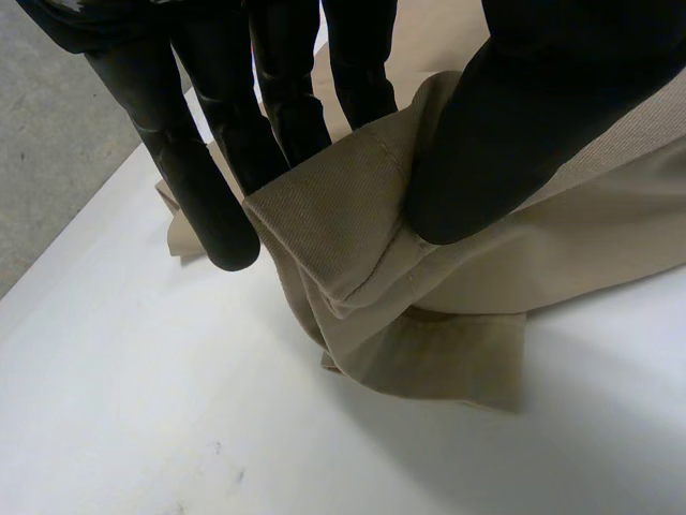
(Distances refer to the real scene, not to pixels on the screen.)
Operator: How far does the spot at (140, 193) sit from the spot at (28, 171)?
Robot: Approx. 8.0 in
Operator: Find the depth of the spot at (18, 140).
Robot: Approx. 22.6 in
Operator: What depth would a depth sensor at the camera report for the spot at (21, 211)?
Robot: Approx. 23.5 in
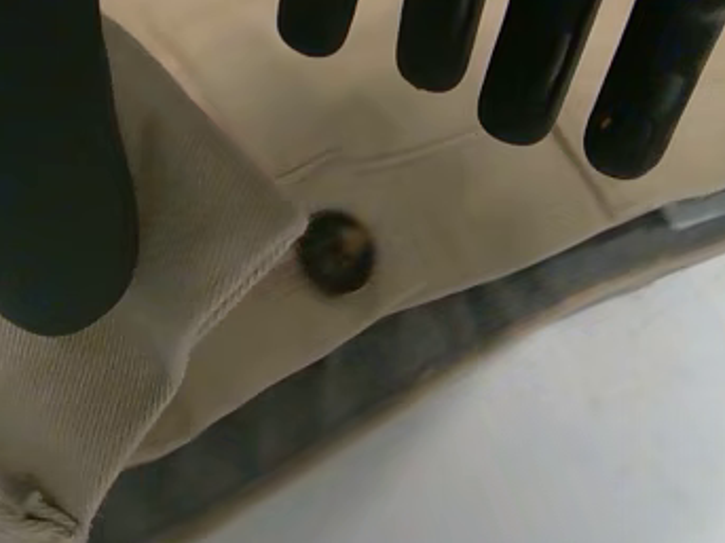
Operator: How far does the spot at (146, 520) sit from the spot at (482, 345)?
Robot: Approx. 3.5 in
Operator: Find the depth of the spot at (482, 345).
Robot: Approx. 8.2 in
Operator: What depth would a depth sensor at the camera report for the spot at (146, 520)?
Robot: Approx. 6.9 in
